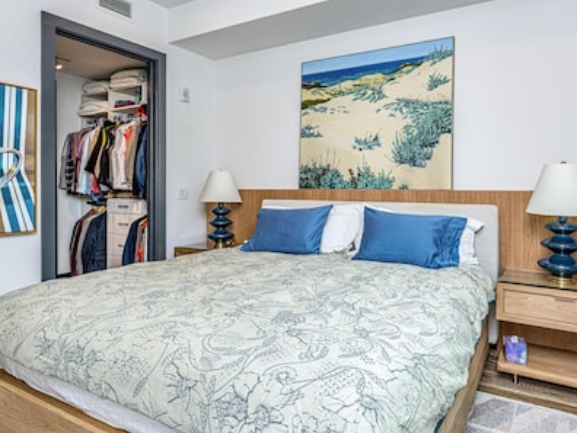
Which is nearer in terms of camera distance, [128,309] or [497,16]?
[128,309]

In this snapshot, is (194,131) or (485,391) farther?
(194,131)

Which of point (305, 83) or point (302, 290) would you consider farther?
point (305, 83)

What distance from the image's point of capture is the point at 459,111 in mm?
2814

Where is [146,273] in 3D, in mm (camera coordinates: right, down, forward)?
(-722, 286, 2210)

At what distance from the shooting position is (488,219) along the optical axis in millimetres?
2609

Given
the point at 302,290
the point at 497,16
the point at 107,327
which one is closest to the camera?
the point at 107,327

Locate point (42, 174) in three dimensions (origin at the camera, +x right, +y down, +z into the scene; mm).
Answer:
(-1663, -300, 2950)

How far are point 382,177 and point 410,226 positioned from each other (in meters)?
0.77

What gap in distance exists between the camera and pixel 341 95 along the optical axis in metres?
3.33

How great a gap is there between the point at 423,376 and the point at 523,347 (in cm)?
156

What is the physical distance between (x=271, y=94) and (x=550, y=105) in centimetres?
231

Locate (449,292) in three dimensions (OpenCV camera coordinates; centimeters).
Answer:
(74, 34, 183)

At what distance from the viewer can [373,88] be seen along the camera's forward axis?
10.3 feet

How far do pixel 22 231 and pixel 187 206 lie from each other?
141 centimetres

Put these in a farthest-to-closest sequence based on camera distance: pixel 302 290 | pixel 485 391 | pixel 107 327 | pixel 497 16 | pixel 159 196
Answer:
1. pixel 159 196
2. pixel 497 16
3. pixel 485 391
4. pixel 302 290
5. pixel 107 327

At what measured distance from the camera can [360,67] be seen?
3215 millimetres

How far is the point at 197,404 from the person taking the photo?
110cm

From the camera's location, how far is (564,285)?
7.07 ft

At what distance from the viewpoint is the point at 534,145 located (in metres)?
2.56

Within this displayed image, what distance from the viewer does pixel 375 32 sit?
317 centimetres

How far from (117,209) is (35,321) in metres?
3.04

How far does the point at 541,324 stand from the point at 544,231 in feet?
2.28
